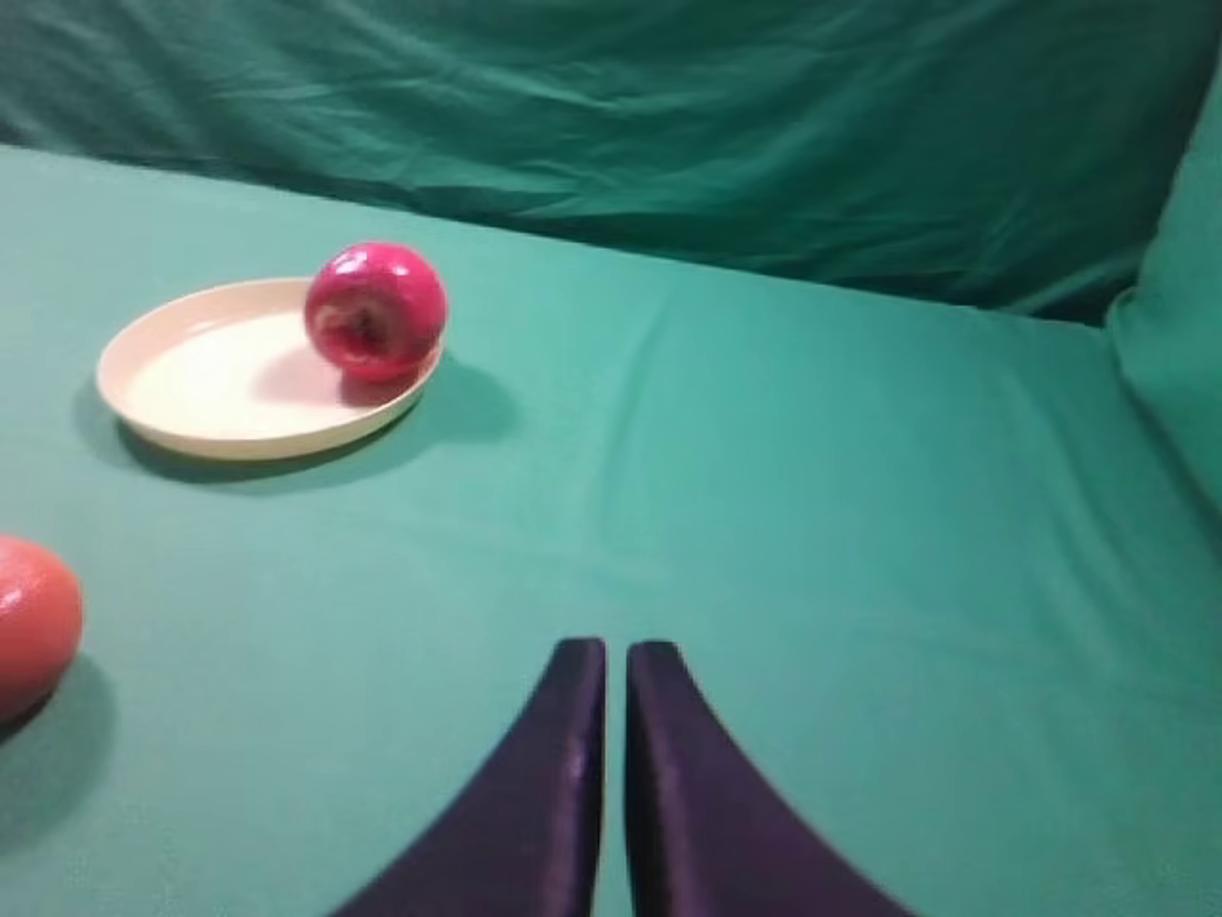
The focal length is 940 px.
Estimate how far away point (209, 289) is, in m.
0.647
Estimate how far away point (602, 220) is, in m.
0.770
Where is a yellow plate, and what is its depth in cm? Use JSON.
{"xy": [218, 377], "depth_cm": 55.3}
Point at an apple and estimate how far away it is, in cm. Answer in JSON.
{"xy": [375, 300], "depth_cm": 50.9}
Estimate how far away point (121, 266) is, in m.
0.668
